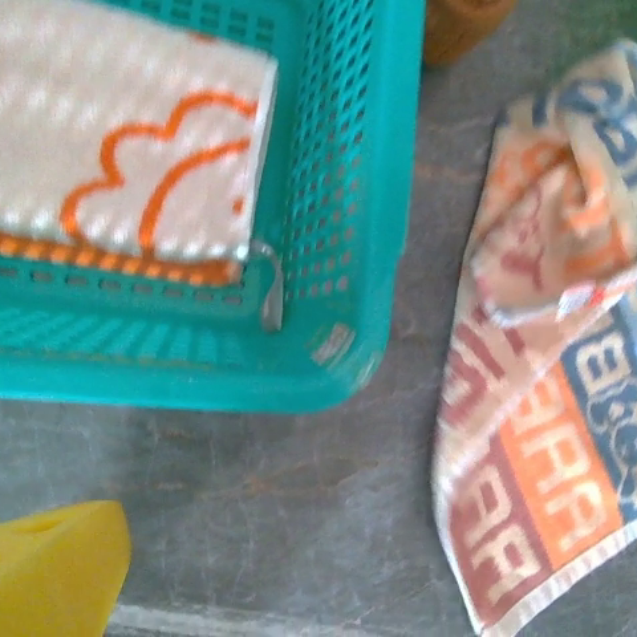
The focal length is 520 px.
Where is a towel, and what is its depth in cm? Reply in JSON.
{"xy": [585, 398], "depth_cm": 35.3}
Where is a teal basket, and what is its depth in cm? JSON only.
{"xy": [48, 332], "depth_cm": 20.2}
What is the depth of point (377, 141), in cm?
20.6
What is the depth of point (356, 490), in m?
0.297
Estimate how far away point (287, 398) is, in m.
0.184
